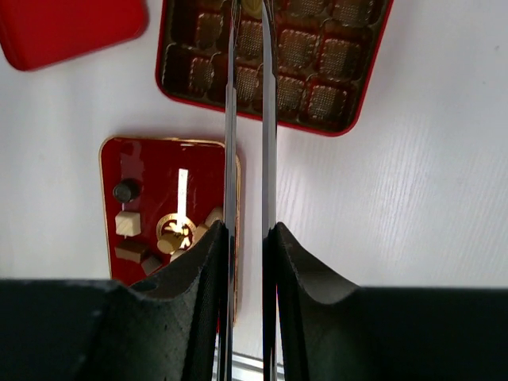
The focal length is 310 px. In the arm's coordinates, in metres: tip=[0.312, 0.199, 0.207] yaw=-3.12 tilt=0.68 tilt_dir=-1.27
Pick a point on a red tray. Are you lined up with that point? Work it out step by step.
Red tray: pixel (43, 32)
Going straight down, the gripper lands at: (292, 169)
Offset right in the image ≈ -0.279 m
Offset up in the image ≈ 0.144 m
Image right, in the arm's axes = (cos(yaw), sin(yaw)) = (cos(-3.12), sin(-3.12)) = (-1.000, -0.022)
Image up, in the arm's axes = (-sin(yaw), cos(yaw)) = (0.022, -1.000)
Move = offset right × image right + offset up × image up = -0.279 × (-1.000, -0.022) + 0.144 × (0.022, -1.000) = (0.282, -0.138) m
Target = tip + move = (0.312, 0.199) + (0.282, -0.138) = (0.594, 0.061) m
Length of the move = √(0.282² + (-0.138)²) = 0.314 m
Lined up (within 0.02 m)? 0.314 ≥ 0.02, so no
